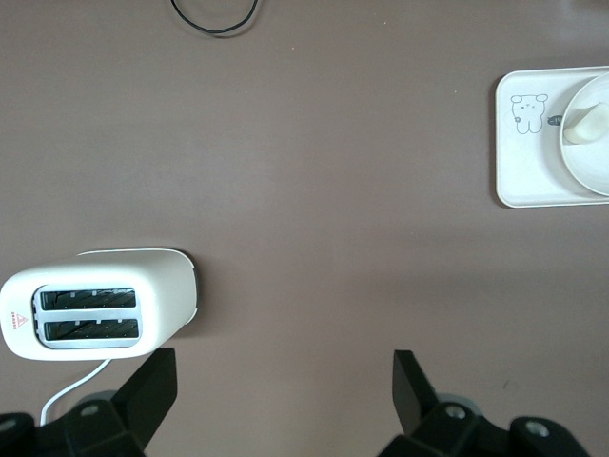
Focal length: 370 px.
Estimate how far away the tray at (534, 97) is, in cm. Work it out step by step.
Real span ≈ 22.2 cm
Opposite edges: (552, 69), (552, 206)
Apparent span = 206 − 69 = 137 px
Distance from the camera = focal length × real span ÷ apparent span = 370 × 22.2 ÷ 137 = 60.0 cm
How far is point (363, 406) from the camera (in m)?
0.650
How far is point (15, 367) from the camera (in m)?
0.654
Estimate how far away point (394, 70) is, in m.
0.603
